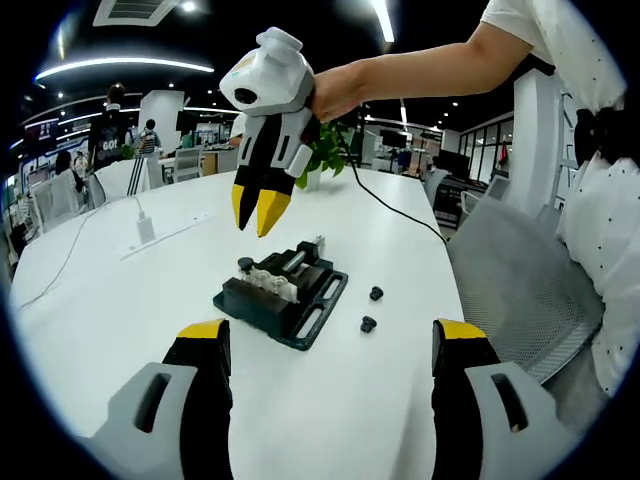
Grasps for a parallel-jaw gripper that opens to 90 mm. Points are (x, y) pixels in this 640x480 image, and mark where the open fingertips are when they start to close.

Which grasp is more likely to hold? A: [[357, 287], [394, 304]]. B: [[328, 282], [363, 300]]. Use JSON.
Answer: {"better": "A", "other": "misses"}

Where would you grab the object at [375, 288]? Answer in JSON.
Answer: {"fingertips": [[362, 288], [389, 302]]}

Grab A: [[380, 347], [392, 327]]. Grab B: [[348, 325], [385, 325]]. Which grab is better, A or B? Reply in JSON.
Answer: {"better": "B", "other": "misses"}

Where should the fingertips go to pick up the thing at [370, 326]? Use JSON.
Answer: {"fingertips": [[348, 313], [387, 339]]}

